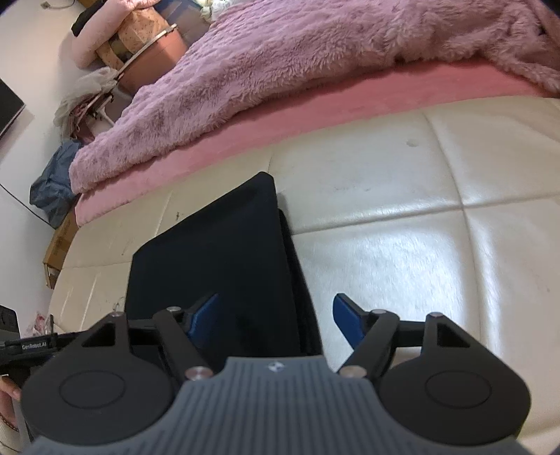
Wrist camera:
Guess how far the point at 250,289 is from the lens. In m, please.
About 0.190 m.
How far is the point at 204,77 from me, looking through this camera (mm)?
366 mm or so.
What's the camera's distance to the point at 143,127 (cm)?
Close to 44.8 cm.
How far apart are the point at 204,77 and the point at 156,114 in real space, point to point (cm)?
Best guess: 13.1 cm.
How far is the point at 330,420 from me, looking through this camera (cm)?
The depth is 4.0 cm.
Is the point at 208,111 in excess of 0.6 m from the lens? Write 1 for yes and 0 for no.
0
